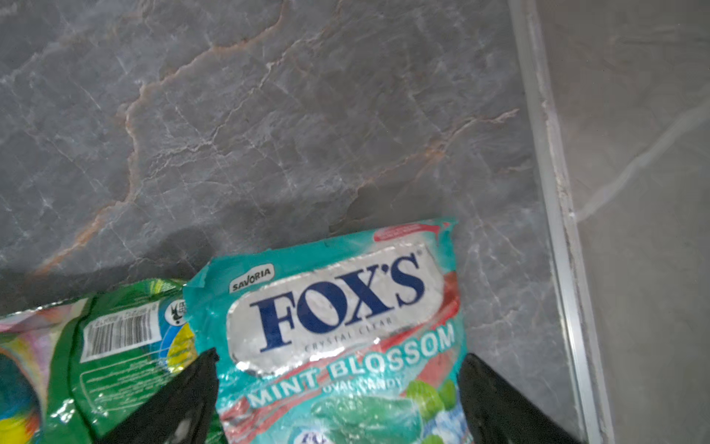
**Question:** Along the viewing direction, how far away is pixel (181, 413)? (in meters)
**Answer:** 0.063

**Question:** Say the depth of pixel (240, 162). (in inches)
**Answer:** 5.4

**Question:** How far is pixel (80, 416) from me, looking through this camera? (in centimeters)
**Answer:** 12.1

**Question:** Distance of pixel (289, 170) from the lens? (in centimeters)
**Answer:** 13.8

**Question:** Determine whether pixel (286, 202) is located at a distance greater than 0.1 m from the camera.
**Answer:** yes

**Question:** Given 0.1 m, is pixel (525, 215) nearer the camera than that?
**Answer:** no

